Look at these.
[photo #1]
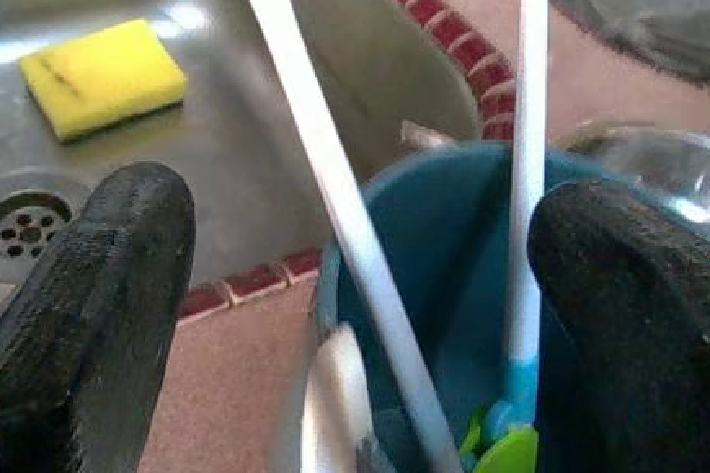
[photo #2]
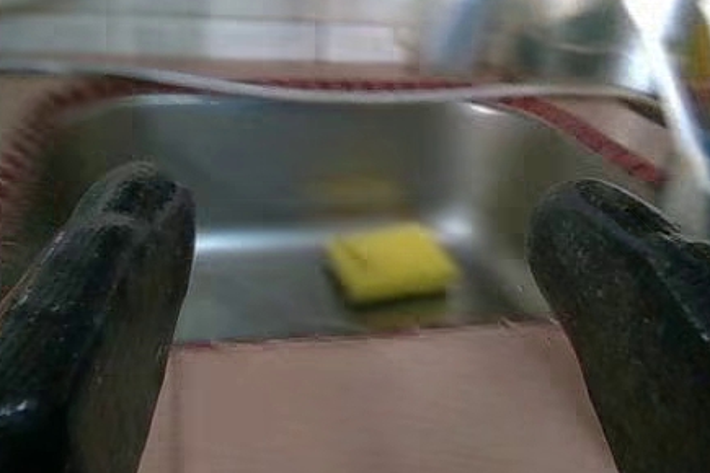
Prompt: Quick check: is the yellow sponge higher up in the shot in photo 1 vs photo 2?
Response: Yes

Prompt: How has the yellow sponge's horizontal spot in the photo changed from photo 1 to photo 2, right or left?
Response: Right

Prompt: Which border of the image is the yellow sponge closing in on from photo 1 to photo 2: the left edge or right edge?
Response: Right edge

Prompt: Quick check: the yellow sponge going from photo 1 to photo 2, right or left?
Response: Right

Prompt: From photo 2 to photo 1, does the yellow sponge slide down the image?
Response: No

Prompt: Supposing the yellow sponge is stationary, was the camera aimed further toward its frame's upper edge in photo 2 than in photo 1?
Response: Yes

